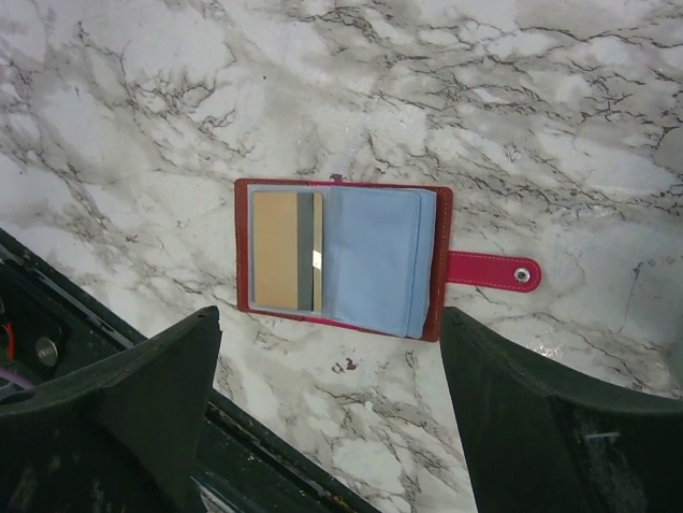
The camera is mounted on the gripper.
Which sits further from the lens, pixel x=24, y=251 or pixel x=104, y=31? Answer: I think pixel x=24, y=251.
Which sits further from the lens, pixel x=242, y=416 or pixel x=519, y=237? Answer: I think pixel x=242, y=416.
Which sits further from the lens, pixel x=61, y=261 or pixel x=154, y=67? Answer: I think pixel x=61, y=261.
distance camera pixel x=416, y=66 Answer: Somewhere near 0.27 m.
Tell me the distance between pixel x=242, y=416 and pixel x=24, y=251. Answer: Estimated: 0.28 m.
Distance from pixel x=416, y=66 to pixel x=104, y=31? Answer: Just about 0.27 m.
